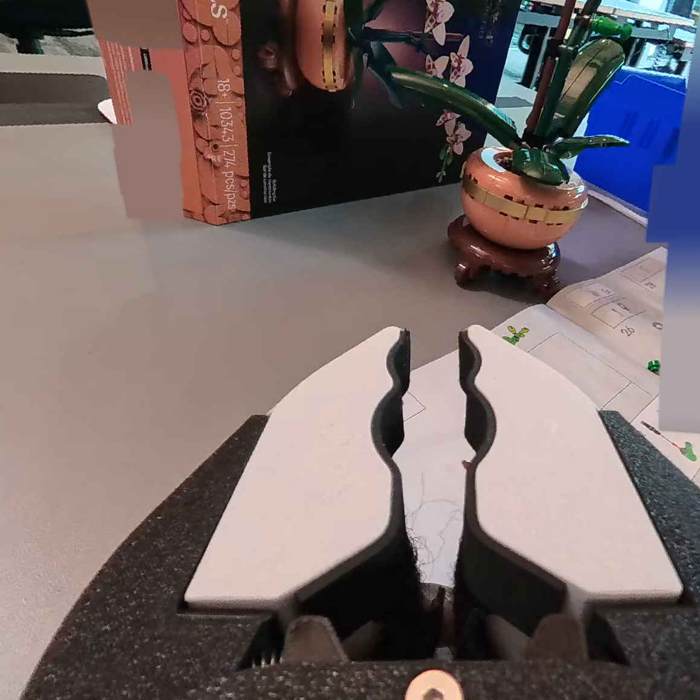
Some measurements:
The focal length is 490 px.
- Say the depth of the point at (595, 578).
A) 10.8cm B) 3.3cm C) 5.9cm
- C
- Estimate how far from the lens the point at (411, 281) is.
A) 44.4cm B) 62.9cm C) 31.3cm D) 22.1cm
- C
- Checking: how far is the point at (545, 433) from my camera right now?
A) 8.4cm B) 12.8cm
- A
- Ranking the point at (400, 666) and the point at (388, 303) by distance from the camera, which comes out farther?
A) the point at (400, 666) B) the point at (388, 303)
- B
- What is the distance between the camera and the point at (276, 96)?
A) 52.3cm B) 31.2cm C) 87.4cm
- B
